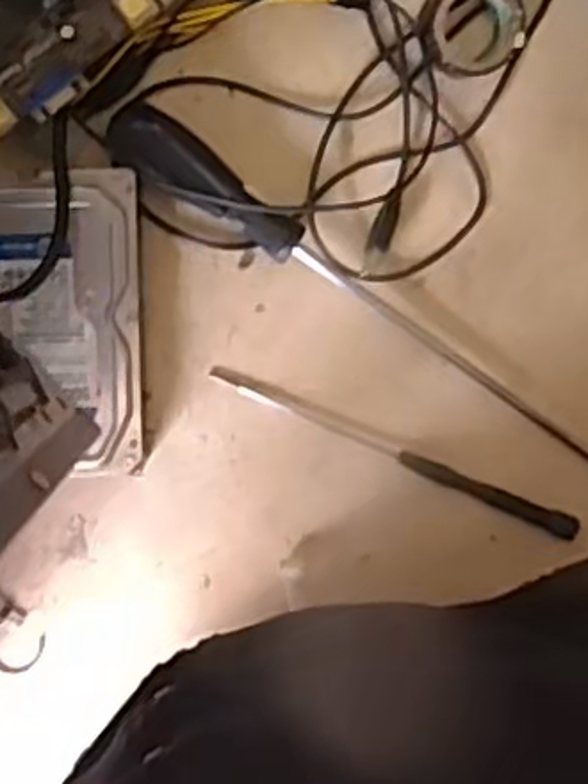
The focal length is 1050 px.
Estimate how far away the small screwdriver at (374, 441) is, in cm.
51.8
